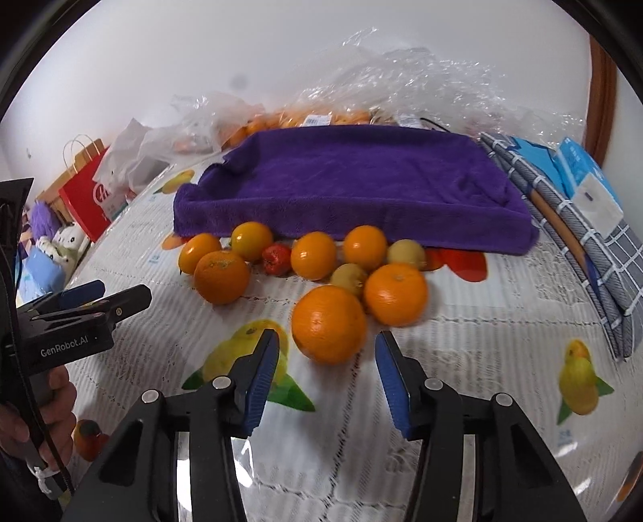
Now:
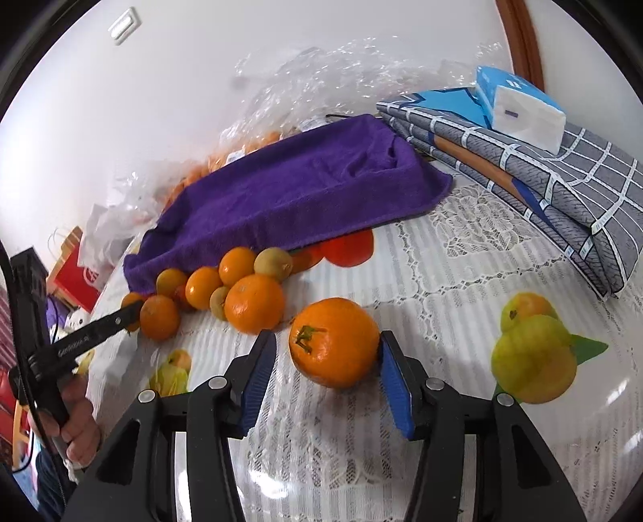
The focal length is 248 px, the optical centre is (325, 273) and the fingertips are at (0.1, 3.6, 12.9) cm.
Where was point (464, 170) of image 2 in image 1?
[547, 229]
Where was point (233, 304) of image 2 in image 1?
[380, 289]
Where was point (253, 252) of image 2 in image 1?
[385, 236]
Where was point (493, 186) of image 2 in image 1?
[567, 252]
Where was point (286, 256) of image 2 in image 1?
[423, 254]
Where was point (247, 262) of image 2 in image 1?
[380, 245]
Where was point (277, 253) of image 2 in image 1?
[418, 248]
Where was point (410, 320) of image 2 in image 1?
[516, 339]
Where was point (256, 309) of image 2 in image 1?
[411, 302]
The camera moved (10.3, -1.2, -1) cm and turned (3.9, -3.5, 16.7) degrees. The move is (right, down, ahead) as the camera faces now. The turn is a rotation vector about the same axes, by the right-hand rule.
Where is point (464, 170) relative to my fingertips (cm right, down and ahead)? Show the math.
In image 1: (547, 229)
Lens distortion: too large to triangulate
Estimated depth ≈ 18.5 cm
Right of the camera ≈ 12.6 cm
Down from the camera ≈ -9.3 cm
From the fingertips = (right, down, depth) − fingertips = (12.6, -9.3, 18.5) − (0.1, 3.6, 12.9) = (12.5, -12.9, 5.6) cm
Between the fingers? no
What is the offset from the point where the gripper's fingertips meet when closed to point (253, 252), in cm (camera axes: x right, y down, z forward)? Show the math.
In image 1: (385, 236)
Lens distortion: small
Corrected for the turn = (385, 236) rotated by (-3.9, 3.5, -16.7) degrees = (389, 235)
Disparity in x = 389 − 253 = 136 px
Pixels from centre = 389 − 325 = 64 px
Depth = (focal length × move right − pixels from centre × move ahead) ÷ disparity = (248 × 10.3 − 64 × (-1)) ÷ 136 = (2554.4 − (-64)) ÷ 136 = 2618.4 ÷ 136 = 19.3 cm
Right of the camera ≈ -5.8 cm
Down from the camera ≈ -1.7 cm
From the fingertips = (right, down, depth) − fingertips = (-5.8, -1.7, 19.3) − (0.1, 3.6, 12.9) = (-5.9, -5.3, 6.4) cm
Between the fingers? no
